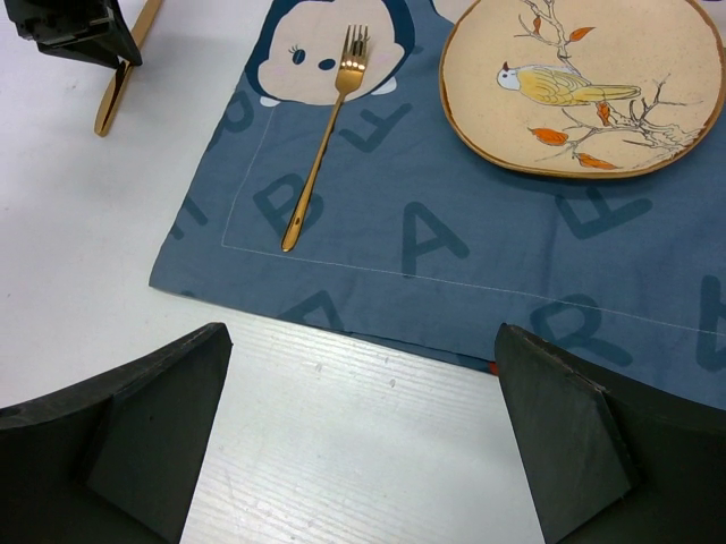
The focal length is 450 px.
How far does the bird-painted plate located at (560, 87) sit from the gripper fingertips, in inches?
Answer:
About 11.6 inches.
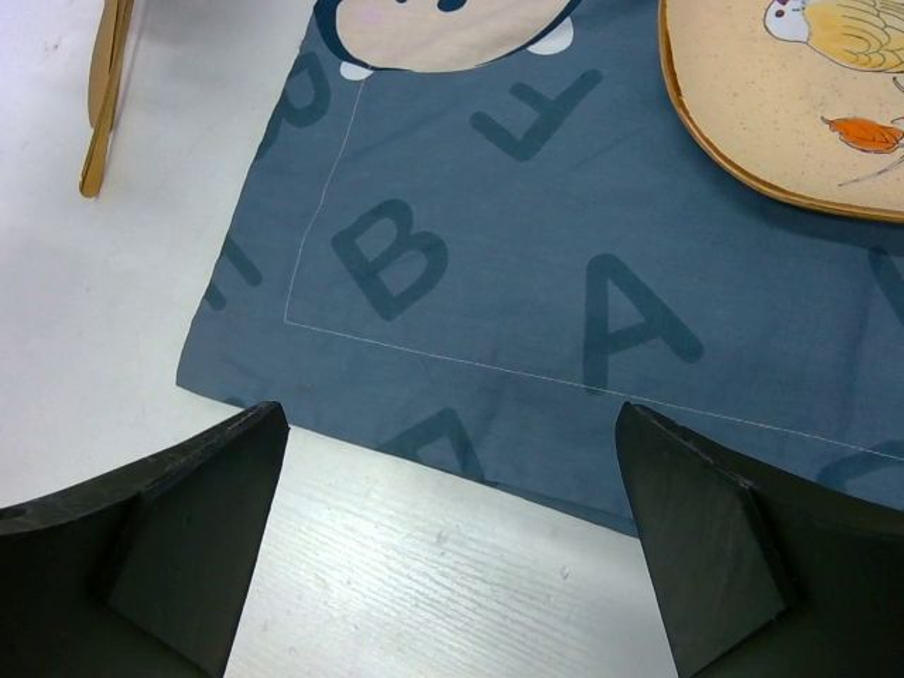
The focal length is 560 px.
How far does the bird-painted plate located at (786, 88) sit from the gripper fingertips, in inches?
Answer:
About 8.1 inches.
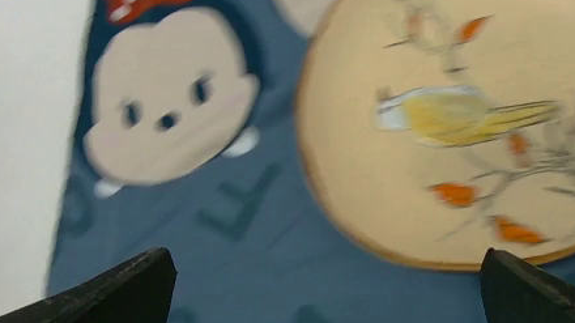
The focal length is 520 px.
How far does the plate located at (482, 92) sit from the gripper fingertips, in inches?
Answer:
About 7.6 inches.
